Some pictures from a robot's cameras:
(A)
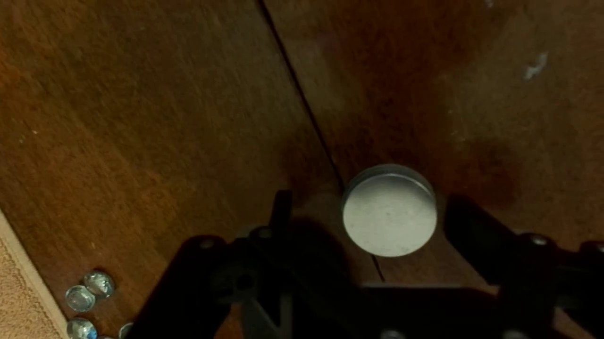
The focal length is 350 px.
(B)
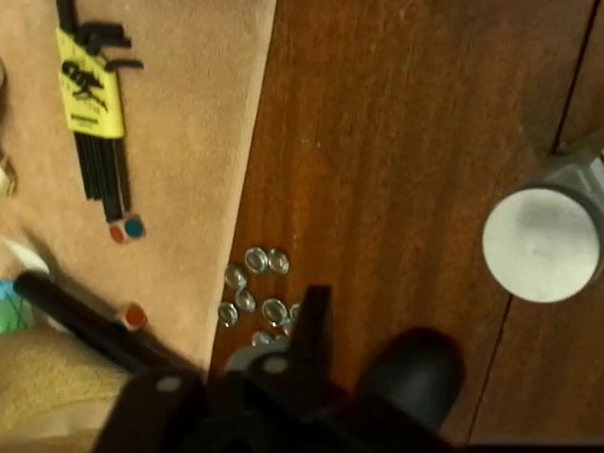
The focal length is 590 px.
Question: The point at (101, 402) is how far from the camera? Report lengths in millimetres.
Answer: 497 mm.

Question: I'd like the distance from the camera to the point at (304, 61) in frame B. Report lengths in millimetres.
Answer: 364 mm.

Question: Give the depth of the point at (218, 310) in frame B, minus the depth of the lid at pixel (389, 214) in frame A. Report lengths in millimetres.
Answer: 328 mm.

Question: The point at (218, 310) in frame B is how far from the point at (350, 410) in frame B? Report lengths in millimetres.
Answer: 400 mm.

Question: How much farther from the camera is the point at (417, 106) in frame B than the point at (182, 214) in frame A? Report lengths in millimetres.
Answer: 142 mm.

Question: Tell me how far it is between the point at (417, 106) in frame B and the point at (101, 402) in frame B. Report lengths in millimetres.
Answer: 350 mm.

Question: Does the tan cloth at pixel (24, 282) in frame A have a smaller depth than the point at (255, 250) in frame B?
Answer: Yes.

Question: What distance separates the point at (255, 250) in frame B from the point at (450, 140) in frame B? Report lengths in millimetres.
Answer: 175 mm.

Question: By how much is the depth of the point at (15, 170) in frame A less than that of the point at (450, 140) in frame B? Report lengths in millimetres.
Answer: 129 mm.

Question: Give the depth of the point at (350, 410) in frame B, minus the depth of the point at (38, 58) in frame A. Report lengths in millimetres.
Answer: -77 mm.

